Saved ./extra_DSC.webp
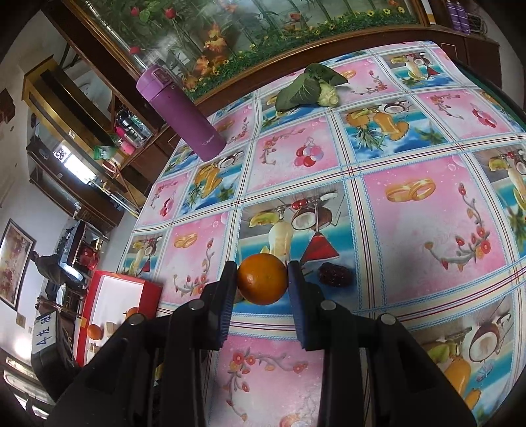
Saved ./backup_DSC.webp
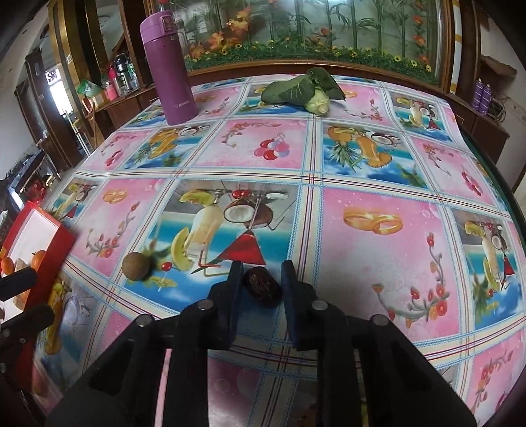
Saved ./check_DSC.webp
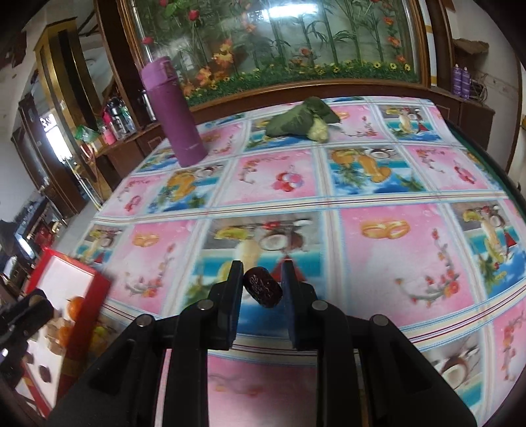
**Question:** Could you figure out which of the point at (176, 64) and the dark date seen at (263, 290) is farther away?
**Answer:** point at (176, 64)

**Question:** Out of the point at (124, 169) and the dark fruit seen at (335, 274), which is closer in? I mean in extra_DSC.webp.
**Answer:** dark fruit seen at (335, 274)

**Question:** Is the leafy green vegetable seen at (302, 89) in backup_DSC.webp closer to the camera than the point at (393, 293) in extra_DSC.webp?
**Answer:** No

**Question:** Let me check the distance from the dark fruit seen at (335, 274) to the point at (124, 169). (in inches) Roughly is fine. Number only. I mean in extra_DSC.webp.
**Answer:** 87

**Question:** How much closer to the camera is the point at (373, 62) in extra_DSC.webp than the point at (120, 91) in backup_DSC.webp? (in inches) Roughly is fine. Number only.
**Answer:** 34

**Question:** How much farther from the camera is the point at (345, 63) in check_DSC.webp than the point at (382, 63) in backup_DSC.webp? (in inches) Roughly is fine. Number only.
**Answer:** 5

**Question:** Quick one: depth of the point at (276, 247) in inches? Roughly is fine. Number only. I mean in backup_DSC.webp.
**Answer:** 6

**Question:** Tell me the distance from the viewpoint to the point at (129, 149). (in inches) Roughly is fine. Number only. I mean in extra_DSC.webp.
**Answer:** 58

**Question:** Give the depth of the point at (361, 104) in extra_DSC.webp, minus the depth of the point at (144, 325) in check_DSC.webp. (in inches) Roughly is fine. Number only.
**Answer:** 8

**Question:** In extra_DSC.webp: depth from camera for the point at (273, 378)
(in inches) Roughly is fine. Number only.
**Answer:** 5

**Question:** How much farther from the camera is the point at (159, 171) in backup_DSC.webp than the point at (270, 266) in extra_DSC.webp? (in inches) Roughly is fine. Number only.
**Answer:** 5

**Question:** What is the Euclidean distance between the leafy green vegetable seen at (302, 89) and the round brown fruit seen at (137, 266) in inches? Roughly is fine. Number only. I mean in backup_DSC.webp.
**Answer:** 12

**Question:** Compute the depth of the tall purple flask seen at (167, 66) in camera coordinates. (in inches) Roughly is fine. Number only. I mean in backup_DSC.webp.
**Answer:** 10

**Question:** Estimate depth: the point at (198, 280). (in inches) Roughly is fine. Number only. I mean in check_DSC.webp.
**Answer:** 7

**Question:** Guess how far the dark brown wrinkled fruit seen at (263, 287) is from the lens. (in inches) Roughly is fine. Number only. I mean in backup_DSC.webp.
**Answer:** 5

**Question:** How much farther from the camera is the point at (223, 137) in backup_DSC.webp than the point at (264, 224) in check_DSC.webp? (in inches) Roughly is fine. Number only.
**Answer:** 2

